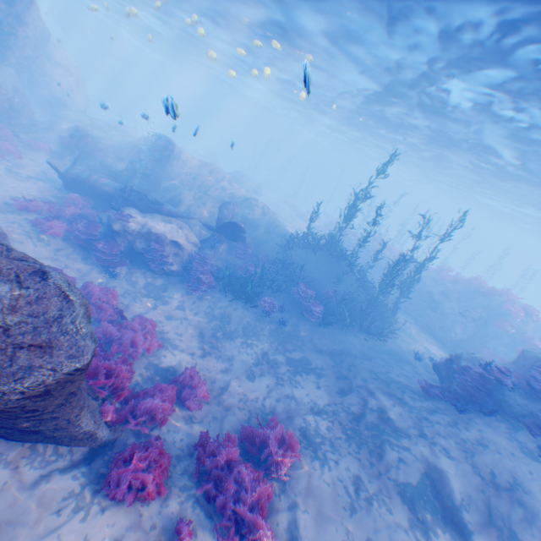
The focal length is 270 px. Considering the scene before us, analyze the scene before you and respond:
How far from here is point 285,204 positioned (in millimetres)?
41594

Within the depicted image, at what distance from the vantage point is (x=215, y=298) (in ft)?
44.8

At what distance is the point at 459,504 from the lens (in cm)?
634

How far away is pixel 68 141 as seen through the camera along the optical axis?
65.3ft

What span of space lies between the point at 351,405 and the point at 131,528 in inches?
271

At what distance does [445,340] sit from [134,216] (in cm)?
2026

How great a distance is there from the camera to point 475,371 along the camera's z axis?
9055mm

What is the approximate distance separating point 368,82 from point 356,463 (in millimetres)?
21541

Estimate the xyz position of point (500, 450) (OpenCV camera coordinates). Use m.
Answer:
(6.19, 4.83, 7.27)

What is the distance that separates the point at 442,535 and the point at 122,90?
64393 mm

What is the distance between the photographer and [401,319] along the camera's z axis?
61.8ft

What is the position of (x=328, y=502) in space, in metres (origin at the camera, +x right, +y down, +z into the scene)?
(1.33, 5.31, 6.19)

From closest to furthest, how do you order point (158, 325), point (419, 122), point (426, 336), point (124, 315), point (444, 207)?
1. point (124, 315)
2. point (158, 325)
3. point (426, 336)
4. point (419, 122)
5. point (444, 207)

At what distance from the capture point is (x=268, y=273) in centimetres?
1574

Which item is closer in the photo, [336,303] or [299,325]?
[299,325]

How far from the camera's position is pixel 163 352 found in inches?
377

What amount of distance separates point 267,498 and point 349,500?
1.99 m

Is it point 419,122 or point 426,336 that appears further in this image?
point 419,122

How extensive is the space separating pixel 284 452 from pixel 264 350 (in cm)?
476

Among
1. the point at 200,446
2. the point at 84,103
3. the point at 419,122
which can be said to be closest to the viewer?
the point at 200,446

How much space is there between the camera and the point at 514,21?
8.55 meters

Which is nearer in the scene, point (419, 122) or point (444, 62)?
point (444, 62)

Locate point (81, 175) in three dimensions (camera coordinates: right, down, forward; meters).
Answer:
(-10.59, -5.33, 15.16)
